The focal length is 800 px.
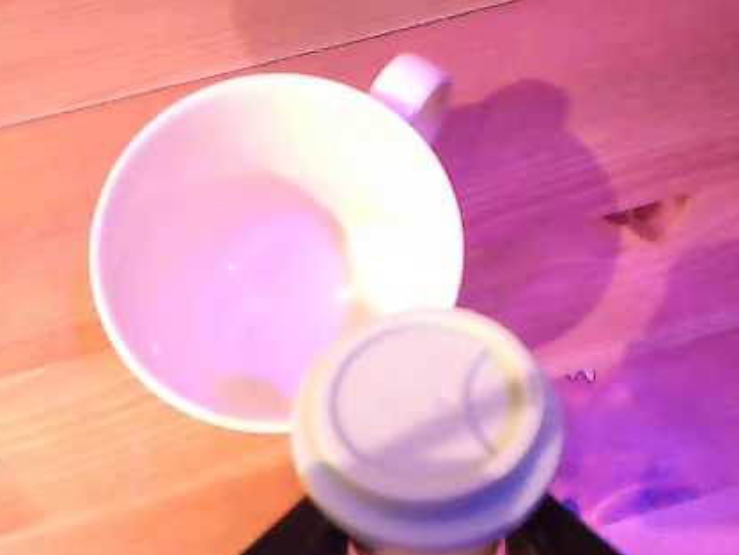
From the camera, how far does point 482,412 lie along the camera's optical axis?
0.092m

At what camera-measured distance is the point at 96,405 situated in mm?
243

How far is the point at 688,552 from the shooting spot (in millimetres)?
232

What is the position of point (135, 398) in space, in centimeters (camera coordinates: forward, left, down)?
(24.4, 7.1, 3.7)

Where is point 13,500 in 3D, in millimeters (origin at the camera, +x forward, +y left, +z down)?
(236, 104, 66)

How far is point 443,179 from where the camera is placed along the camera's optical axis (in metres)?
0.176

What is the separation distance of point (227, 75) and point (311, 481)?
20.6cm

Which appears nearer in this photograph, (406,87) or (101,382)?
(406,87)

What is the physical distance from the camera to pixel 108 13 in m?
0.226

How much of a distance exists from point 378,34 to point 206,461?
15.1 cm

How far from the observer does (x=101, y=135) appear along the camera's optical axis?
0.265m

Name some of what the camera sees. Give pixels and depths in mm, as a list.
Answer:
- coffee capsule (424,426): 92 mm
- coffee cup (243,270): 246 mm

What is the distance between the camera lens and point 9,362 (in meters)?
0.246

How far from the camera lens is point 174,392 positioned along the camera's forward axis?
6.44 inches

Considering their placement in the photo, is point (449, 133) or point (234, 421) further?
point (449, 133)

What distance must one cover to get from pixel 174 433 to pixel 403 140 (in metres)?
0.117

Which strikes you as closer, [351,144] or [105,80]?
[351,144]

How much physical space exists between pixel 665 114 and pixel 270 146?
0.140 m
